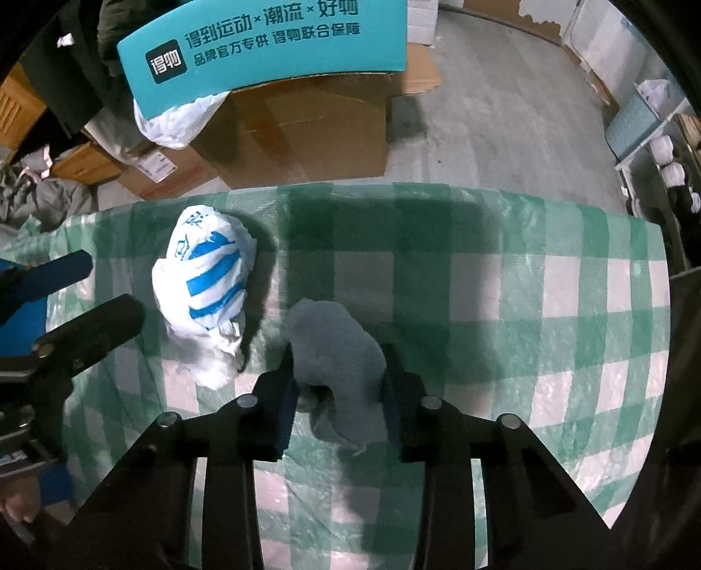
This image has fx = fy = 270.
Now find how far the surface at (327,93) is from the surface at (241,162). 0.223 metres
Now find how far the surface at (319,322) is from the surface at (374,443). 0.083 metres
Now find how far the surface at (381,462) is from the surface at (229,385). 0.100 metres
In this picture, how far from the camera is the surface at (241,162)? 0.433 metres
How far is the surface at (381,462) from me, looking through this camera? 0.130 metres
